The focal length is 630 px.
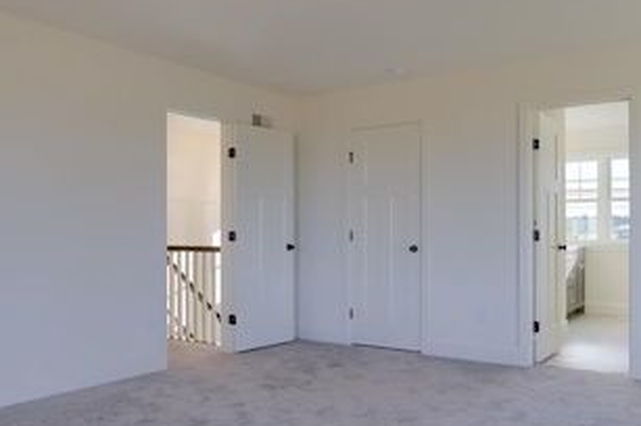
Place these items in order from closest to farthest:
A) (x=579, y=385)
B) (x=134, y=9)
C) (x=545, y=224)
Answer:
(x=134, y=9) → (x=579, y=385) → (x=545, y=224)

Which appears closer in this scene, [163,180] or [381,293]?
[163,180]

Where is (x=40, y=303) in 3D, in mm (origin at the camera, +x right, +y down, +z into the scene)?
(-1858, 602, 4024)

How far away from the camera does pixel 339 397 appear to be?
408cm

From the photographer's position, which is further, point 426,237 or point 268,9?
point 426,237

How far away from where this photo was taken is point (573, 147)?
28.0 feet

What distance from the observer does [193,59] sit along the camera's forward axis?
16.1 feet

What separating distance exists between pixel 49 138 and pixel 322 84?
8.60 ft

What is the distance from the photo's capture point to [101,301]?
4400mm

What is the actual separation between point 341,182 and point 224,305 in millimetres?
1639

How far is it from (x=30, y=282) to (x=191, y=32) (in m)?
1.98

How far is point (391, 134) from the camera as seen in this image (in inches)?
230

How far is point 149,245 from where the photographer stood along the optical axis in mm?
4724

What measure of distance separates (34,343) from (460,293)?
3377 mm

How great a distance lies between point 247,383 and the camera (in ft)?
14.5

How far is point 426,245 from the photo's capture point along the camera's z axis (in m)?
5.57

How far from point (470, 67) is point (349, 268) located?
210cm

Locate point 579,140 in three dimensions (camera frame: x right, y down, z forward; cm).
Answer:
(338, -94, 850)

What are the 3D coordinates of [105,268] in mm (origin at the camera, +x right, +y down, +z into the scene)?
(-1562, 401, 4427)

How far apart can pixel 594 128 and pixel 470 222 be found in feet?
12.8

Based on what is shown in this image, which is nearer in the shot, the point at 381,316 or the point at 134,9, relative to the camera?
the point at 134,9

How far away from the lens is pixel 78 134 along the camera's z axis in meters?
4.27

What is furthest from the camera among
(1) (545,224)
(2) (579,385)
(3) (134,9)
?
(1) (545,224)
